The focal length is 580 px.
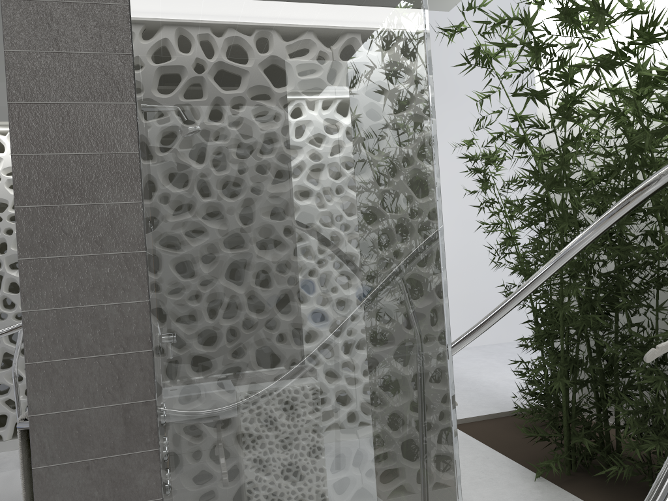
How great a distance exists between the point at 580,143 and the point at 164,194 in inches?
113

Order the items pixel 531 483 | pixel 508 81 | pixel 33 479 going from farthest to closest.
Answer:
pixel 508 81 → pixel 531 483 → pixel 33 479

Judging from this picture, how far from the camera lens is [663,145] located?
428cm

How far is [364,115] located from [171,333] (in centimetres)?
84

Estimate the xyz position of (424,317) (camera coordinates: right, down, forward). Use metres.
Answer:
(0.28, 0.21, 1.78)

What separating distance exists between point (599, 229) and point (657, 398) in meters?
2.17

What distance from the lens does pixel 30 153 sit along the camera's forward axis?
1.49 metres

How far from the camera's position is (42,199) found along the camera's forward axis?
1.49 m

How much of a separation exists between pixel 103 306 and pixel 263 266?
0.44 meters

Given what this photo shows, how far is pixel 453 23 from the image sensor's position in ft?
31.4

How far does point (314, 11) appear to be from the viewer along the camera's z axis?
170 cm

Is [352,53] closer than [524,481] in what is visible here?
Yes

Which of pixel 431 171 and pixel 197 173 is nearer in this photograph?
pixel 197 173

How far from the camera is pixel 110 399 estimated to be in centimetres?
153

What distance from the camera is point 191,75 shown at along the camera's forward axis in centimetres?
160

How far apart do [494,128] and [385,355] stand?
28.6 ft

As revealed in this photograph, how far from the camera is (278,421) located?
5.41 ft

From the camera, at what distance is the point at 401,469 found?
5.73 ft

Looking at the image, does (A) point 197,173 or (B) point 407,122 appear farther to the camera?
(B) point 407,122

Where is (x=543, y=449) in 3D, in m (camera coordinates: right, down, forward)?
(1.74, 1.66, 4.82)

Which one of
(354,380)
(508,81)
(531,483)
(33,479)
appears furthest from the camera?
(508,81)

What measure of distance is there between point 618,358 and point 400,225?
3348 mm

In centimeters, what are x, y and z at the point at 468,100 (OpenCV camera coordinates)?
(223, -250, 961)
